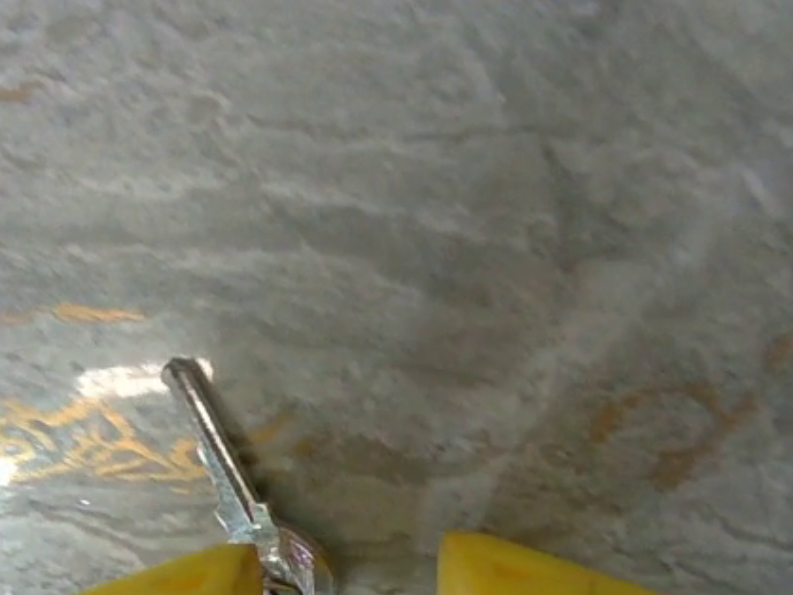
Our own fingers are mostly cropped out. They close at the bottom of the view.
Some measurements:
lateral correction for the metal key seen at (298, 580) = Left by 0.7 cm.
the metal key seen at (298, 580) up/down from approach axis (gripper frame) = Down by 0.5 cm.
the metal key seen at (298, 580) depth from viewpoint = 9.9 cm.
